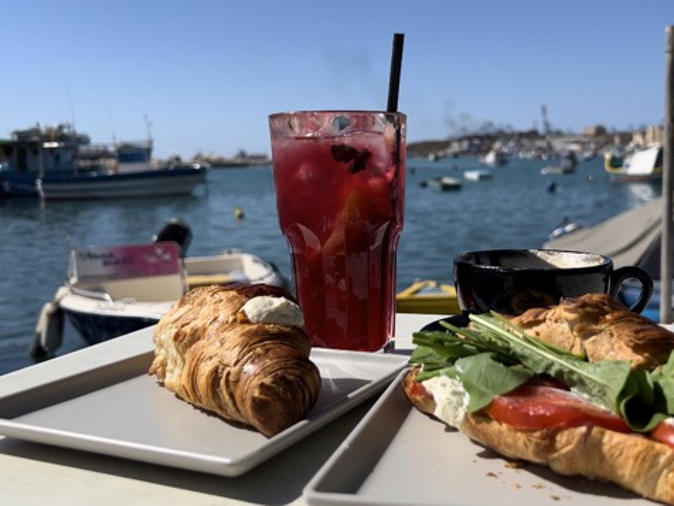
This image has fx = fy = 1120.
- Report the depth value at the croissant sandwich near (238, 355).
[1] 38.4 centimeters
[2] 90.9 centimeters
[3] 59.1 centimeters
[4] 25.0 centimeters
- [3] 59.1 centimeters
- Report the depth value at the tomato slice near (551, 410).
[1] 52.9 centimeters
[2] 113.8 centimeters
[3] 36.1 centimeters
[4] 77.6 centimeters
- [1] 52.9 centimeters
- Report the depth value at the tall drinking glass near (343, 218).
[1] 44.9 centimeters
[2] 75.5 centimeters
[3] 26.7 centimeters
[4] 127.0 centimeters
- [2] 75.5 centimeters
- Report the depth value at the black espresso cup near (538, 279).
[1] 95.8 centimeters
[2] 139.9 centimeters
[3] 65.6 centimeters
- [3] 65.6 centimeters
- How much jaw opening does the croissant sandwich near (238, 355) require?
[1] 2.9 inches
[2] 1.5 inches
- [1] 2.9 inches
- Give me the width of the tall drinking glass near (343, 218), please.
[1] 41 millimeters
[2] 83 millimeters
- [2] 83 millimeters
